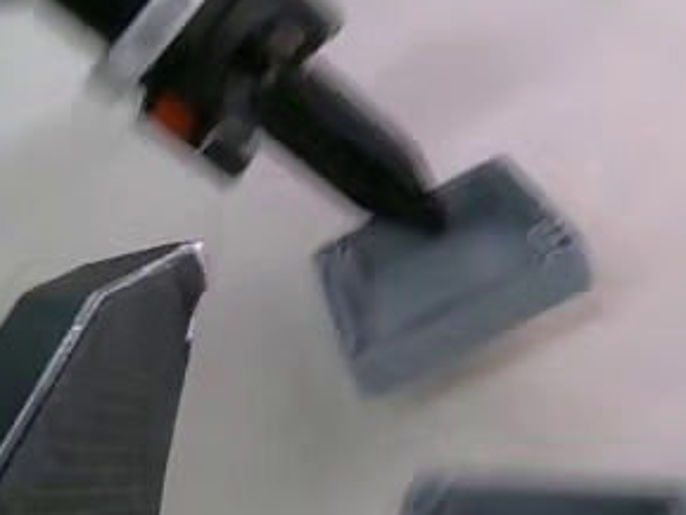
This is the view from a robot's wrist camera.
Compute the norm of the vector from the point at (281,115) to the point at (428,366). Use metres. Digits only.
0.088
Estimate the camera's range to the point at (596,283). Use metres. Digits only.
0.310
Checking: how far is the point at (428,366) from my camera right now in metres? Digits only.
0.285
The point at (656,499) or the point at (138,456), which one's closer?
point at (138,456)
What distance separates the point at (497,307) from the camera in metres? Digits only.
0.280
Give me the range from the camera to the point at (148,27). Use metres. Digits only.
0.246
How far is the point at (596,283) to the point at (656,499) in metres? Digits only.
0.127
